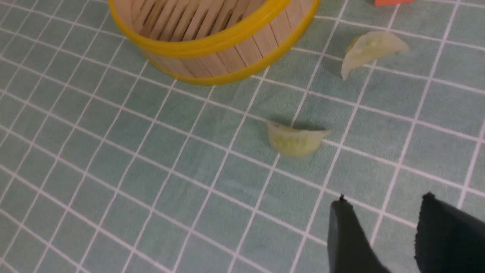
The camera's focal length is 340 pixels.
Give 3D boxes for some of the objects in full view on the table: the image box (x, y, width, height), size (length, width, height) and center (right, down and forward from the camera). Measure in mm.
yellow lemon wedge: [266, 121, 64, 36], [53, 26, 24], [47, 6, 304] mm
yellow lemon wedge: [341, 31, 69, 49], [61, 19, 26], [115, -76, 308] mm

